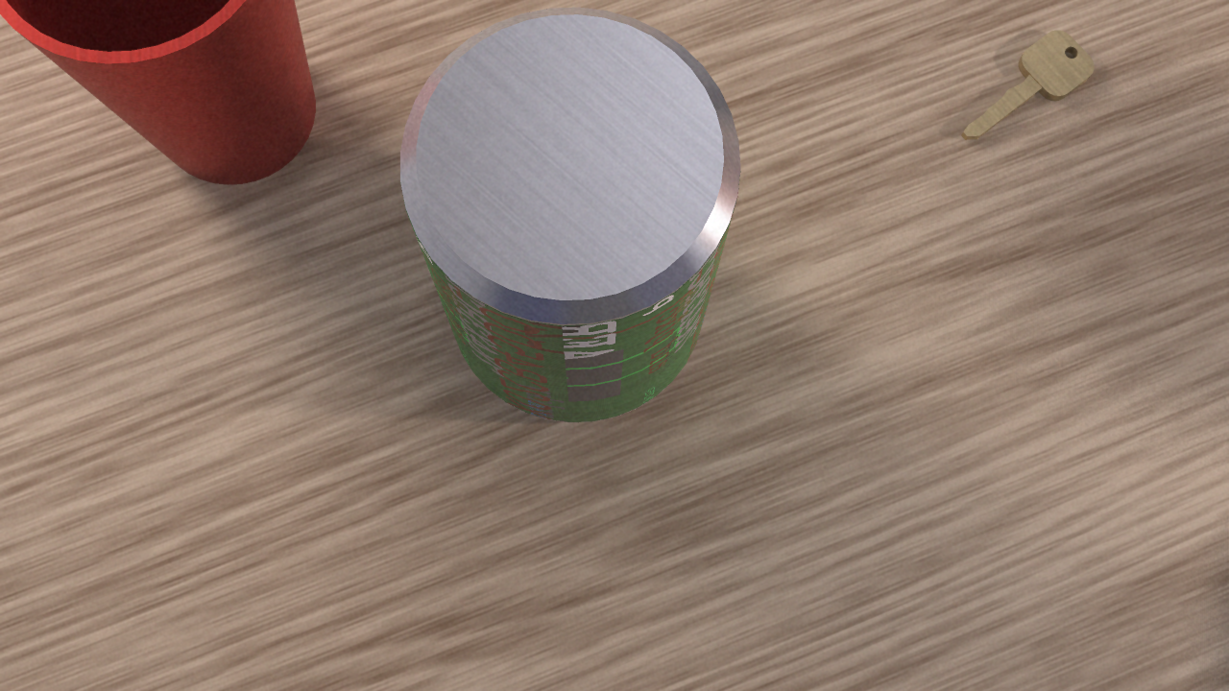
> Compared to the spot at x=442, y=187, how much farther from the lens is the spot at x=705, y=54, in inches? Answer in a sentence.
The spot at x=705, y=54 is more remote from the camera than the spot at x=442, y=187 by 5.1 in.
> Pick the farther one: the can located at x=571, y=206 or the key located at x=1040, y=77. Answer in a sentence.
Between the can located at x=571, y=206 and the key located at x=1040, y=77, the more distant from the lens is the key.
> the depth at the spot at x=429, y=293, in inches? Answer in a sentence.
Relative to the camera, the spot at x=429, y=293 sits at a depth of 15.5 in.
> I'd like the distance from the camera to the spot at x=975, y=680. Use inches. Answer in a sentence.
In camera coordinates, the spot at x=975, y=680 has a depth of 14.5 in.
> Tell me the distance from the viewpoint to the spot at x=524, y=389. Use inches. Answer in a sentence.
By my estimate, the spot at x=524, y=389 is 13.8 in from the camera.
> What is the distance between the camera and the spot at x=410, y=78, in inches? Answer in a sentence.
The camera sees the spot at x=410, y=78 at a depth of 16.2 in.
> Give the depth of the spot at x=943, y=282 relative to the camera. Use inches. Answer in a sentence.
In this image, the depth of the spot at x=943, y=282 is roughly 15.7 in.
